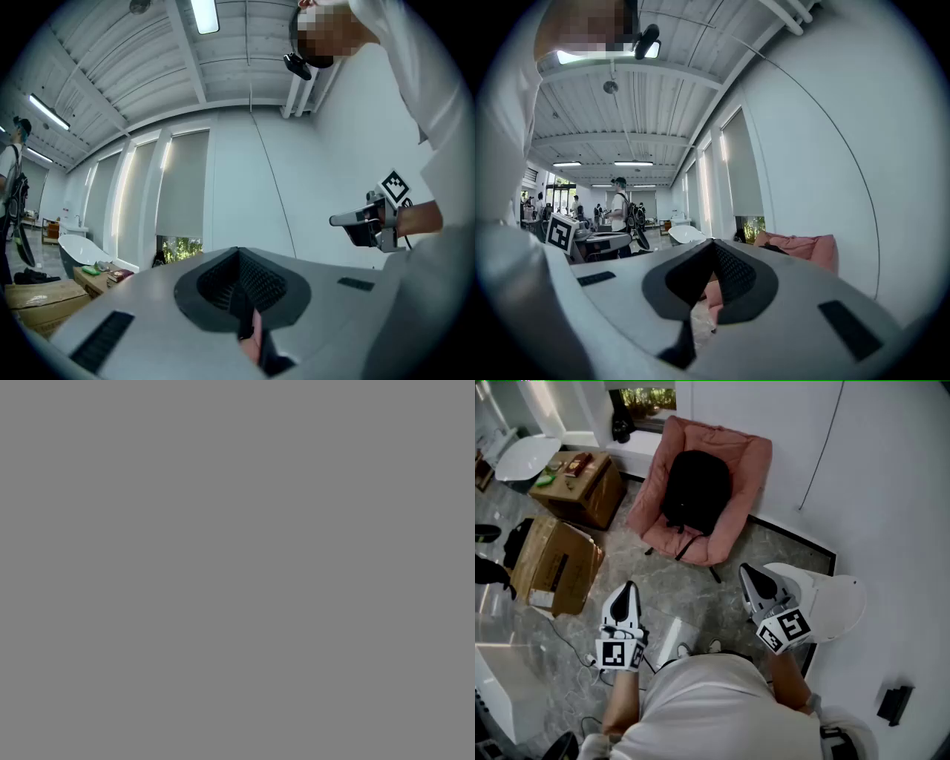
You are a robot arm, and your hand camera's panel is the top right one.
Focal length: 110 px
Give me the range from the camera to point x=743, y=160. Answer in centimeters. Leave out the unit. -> 157.1
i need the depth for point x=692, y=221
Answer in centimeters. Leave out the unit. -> 374.1
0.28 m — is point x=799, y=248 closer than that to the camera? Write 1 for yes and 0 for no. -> 0
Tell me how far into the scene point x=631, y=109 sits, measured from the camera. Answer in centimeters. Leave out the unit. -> 162.5
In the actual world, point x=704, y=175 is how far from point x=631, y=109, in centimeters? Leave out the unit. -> 220.4
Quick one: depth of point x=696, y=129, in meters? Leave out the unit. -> 2.320
